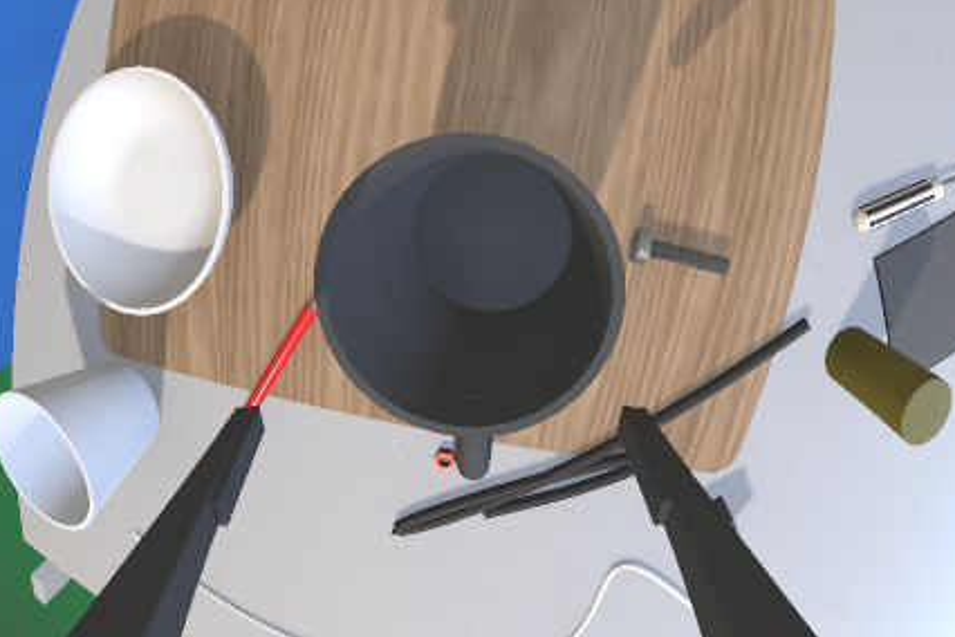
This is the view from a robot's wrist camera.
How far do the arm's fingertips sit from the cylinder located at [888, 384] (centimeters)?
18.8 centimeters
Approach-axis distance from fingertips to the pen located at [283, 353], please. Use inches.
4.5 inches
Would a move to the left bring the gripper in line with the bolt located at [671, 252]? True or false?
False
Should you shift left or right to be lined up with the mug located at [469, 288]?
Right
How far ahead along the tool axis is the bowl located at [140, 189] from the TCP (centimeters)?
14.5 centimeters
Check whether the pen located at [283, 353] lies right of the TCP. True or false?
False
